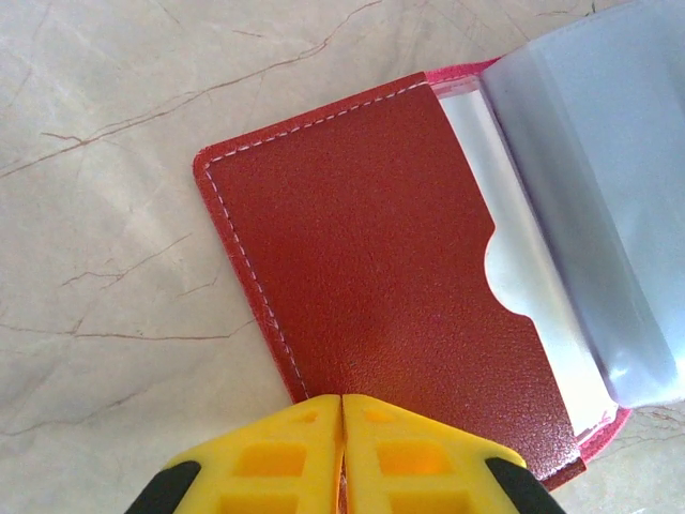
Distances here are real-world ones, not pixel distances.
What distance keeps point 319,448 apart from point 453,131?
80 mm

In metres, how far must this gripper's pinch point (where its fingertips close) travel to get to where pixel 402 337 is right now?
0.02

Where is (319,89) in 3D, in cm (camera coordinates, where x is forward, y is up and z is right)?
(10.3, 4.1, -0.4)

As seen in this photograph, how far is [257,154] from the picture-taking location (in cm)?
9.5

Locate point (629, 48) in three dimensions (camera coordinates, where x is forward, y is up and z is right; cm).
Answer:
(10.5, 5.3, 7.4)

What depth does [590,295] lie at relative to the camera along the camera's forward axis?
4.21 inches

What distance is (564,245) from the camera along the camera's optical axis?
0.11 m

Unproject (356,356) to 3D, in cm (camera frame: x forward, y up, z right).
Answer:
(9.6, -2.2, 0.5)

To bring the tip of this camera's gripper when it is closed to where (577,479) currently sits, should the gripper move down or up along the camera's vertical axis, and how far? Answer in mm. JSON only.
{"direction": "down", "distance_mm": 25}

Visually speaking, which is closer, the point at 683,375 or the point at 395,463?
the point at 395,463

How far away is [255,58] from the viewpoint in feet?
0.33

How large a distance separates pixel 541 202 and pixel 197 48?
0.306 ft

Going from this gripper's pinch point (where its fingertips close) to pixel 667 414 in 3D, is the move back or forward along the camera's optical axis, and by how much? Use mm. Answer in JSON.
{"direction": "forward", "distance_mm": 30}

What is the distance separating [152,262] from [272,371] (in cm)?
3.5

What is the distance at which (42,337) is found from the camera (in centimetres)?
8.3

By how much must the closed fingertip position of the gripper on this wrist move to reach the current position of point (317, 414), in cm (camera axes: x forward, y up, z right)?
(-1.4, 0.6, -0.4)

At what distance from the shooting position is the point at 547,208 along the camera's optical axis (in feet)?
0.36

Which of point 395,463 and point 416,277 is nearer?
point 395,463

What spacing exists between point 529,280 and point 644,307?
0.088ft

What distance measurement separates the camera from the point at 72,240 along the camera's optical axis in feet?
0.28

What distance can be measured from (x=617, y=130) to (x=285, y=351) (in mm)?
96

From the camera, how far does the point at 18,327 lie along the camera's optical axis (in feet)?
0.27

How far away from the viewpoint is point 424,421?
2.94 inches

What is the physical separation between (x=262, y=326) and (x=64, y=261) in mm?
43
